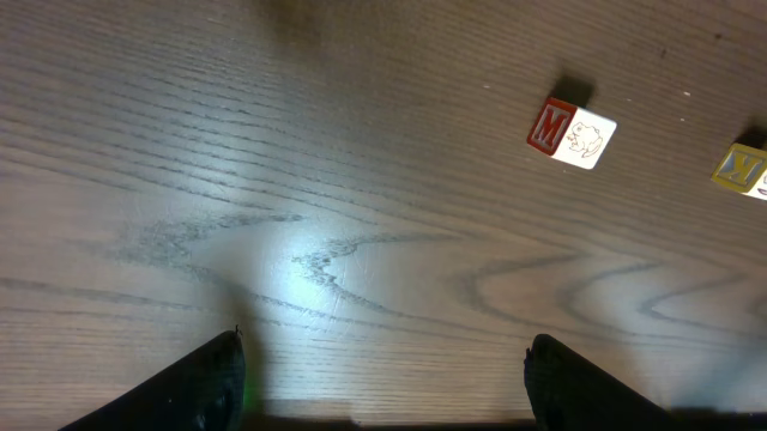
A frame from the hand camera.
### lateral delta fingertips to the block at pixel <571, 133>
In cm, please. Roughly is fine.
right by 10 centimetres

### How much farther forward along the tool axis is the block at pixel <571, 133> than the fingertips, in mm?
141 millimetres

